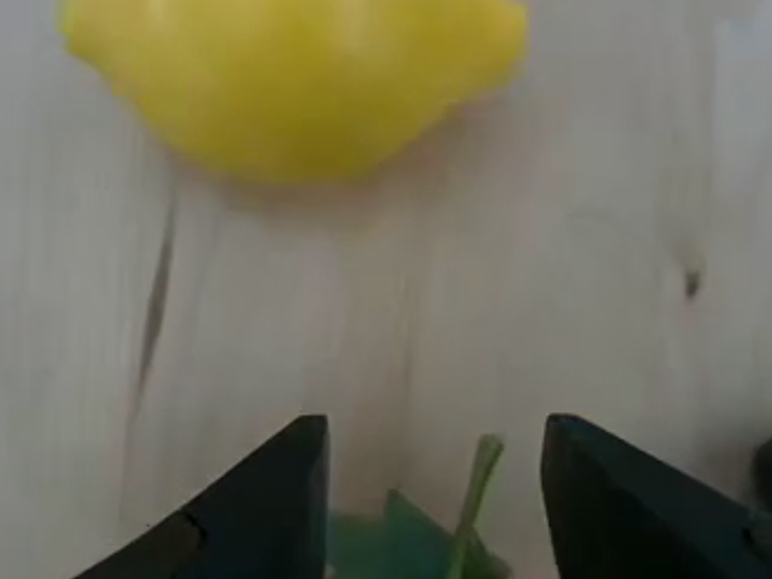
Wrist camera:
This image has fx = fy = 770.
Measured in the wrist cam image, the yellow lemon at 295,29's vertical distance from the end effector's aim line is 5.6 centimetres up.
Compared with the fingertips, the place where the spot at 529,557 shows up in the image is lower.
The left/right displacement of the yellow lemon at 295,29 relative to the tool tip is 1.6 centimetres to the left.
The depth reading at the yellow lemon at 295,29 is 9.5 centimetres.
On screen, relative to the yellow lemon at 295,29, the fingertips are lower.
